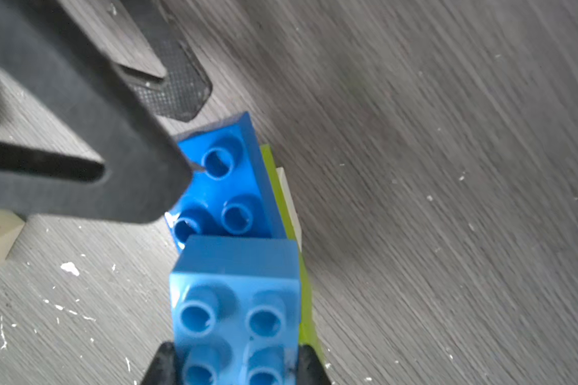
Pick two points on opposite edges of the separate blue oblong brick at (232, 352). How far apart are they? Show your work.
Real size ≈ 2.9 cm
Opposite edges: (176, 352), (297, 352)
Apparent size = 297 - 176 = 121 px
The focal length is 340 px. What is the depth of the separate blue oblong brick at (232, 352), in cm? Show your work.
Depth = focal length × real size / apparent size = 340 × 2.9 / 121 = 8.1 cm
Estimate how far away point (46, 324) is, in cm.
20.7
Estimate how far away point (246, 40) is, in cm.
14.4
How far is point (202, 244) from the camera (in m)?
0.09
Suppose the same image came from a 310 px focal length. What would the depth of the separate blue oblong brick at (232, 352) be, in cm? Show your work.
Depth = focal length × real size / apparent size = 310 × 2.9 / 121 = 7.4 cm
